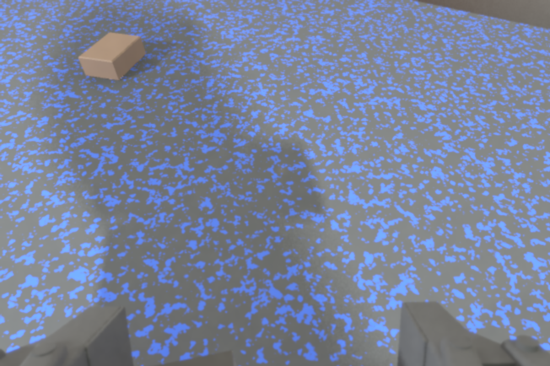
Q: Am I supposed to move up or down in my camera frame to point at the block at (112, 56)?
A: up
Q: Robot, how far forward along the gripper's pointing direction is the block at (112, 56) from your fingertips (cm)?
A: roughly 25.8 cm
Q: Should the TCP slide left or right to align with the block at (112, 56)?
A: left
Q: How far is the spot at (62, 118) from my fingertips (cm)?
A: roughly 28.3 cm
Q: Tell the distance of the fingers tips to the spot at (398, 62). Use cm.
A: roughly 33.6 cm
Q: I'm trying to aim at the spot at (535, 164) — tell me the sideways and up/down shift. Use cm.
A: right 18.2 cm, then up 3.2 cm
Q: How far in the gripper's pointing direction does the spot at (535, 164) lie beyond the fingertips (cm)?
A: roughly 17.6 cm
